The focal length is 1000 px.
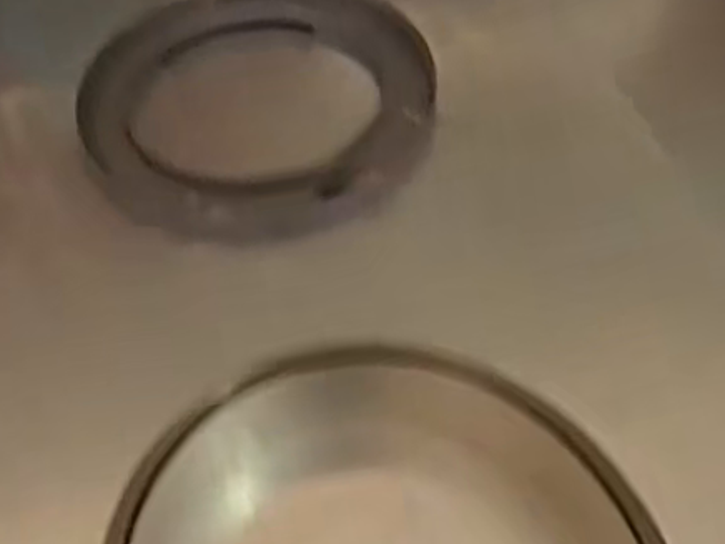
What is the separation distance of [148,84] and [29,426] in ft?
0.681

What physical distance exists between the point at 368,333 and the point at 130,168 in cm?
14.7

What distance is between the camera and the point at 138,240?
465 mm

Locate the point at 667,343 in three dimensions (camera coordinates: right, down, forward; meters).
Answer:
(0.123, 0.028, 0.427)

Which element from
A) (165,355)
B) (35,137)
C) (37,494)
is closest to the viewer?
(37,494)

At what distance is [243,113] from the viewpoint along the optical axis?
0.513 m

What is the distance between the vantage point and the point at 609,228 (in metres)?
0.464

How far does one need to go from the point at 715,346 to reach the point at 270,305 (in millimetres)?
186

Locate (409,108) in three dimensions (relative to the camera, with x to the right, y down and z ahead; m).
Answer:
(0.024, -0.082, 0.508)

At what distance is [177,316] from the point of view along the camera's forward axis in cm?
44.8

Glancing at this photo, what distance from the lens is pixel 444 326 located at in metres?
0.441

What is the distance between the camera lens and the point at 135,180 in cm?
48.3

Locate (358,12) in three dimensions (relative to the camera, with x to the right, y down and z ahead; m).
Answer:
(-0.002, -0.146, 0.559)

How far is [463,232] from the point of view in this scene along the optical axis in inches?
18.35

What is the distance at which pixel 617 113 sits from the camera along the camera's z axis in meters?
0.529

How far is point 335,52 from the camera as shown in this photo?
1.773 ft

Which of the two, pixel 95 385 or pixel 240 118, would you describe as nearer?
pixel 95 385

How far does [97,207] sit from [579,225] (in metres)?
0.225

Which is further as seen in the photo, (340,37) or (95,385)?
(340,37)

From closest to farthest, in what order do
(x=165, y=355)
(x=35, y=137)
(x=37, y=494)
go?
1. (x=37, y=494)
2. (x=165, y=355)
3. (x=35, y=137)

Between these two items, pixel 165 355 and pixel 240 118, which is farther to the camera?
pixel 240 118

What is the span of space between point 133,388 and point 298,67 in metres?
0.205

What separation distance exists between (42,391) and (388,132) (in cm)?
20.8
